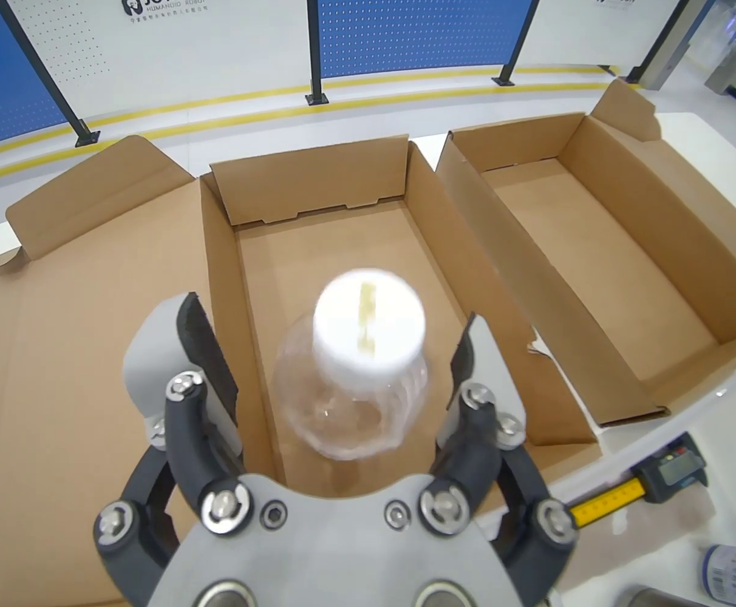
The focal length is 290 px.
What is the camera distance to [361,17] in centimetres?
165.3

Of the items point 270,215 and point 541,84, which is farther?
point 541,84

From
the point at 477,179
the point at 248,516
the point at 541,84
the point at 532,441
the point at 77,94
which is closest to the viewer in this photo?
the point at 248,516

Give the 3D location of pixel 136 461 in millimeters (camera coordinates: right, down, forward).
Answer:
(-144, 98, 162)

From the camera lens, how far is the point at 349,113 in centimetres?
185.4

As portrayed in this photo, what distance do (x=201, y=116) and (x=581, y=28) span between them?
115.79 inches

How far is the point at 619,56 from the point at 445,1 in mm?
2011

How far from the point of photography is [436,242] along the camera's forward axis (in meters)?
0.312

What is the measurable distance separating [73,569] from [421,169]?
1.376 ft

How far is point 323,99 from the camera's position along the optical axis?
1921mm

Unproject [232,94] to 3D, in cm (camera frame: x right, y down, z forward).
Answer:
(-85.7, -132.8, 175.8)

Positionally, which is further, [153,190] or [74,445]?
[153,190]

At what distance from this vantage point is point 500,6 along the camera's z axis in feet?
6.155

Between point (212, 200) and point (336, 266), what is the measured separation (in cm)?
14.0

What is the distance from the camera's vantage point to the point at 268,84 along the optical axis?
179.2 cm

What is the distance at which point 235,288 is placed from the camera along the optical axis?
0.255 m

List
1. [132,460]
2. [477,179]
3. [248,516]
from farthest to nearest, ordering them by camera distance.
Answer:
[477,179]
[132,460]
[248,516]

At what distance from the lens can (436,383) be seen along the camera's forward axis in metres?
0.256

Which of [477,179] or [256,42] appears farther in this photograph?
[256,42]

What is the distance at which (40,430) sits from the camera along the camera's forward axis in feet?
0.588

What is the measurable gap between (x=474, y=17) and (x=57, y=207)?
264.1 cm

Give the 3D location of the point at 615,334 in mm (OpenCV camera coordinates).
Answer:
(251, 31, 300)

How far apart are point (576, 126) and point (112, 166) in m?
0.538
